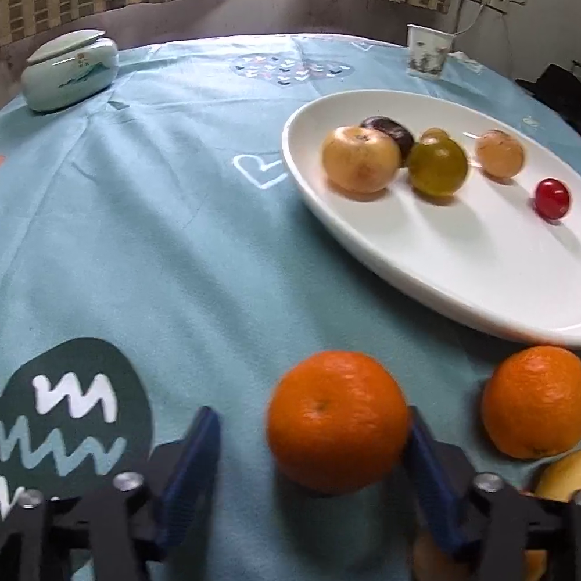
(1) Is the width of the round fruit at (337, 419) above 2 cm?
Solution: yes
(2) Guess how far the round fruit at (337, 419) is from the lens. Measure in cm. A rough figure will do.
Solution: around 9 cm
